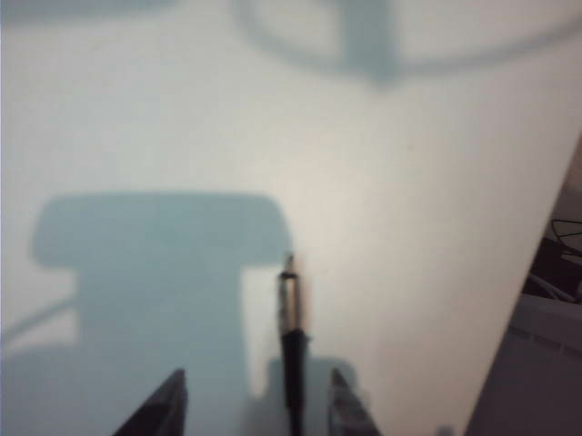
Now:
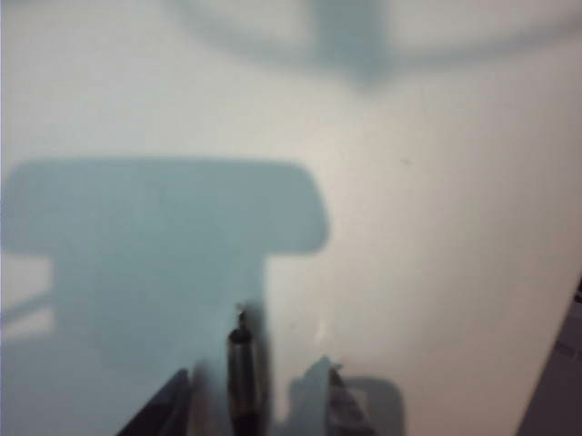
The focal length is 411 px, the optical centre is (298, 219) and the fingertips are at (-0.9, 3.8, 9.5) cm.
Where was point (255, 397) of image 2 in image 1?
[302, 319]
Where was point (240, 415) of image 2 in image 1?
[288, 332]
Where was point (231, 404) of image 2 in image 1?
[281, 325]
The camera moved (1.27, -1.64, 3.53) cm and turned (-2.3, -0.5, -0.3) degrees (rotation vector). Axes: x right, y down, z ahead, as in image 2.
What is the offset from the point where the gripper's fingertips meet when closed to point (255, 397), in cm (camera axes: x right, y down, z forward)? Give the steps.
Same point in image 1: (302, 319)
Lens distortion: small
Without the rotation = (302, 319) rotated by (2.3, 0.5, 0.3) degrees = (305, 302)
Disparity in y = 302 - 397 = -95 px
Pixels from centre = 302 - 219 = 83 px
Depth = (focal length * move down - pixels from centre * move ahead) / disparity = (411 * (-1.64) - 83 * 3.53) / (-95) = (-674.04 - 292.99) / (-95) = -967.03 / (-95) = 10.2 cm
Right of the camera = (x - centre x) * depth / focal length = (255 - 298) * 10.2 / 411 = -1.1 cm
Down from the camera = (y - centre y) * depth / focal length = (397 - 219) * 10.2 / 411 = 4.4 cm
From the fingertips = (right, down, depth) - fingertips = (-1.1, 4.4, 10.2) - (-0.9, 3.8, 9.5) = (-0.2, 0.6, 0.7) cm
Would the fingertips close on that exact spot? yes
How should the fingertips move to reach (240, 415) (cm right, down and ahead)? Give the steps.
Same point in image 1: (288, 332)
Lens distortion: small
Without the rotation = (288, 332) rotated by (2.3, 0.5, 0.3) degrees = (291, 314)
Disparity in y = 314 - 415 = -101 px
Pixels from centre = 314 - 219 = 95 px
Depth = (focal length * move down - pixels from centre * move ahead) / disparity = (411 * (-1.64) - 95 * 3.53) / (-101) = (-674.04 - 335.35) / (-101) = -1009.39 / (-101) = 10.0 cm
Right of the camera = (x - centre x) * depth / focal length = (240 - 298) * 10.0 / 411 = -1.4 cm
Down from the camera = (y - centre y) * depth / focal length = (415 - 219) * 10.0 / 411 = 4.8 cm
From the fingertips = (right, down, depth) - fingertips = (-1.4, 4.8, 10.0) - (-0.9, 3.8, 9.5) = (-0.5, 1.0, 0.5) cm
Would the fingertips close on that exact spot? maybe
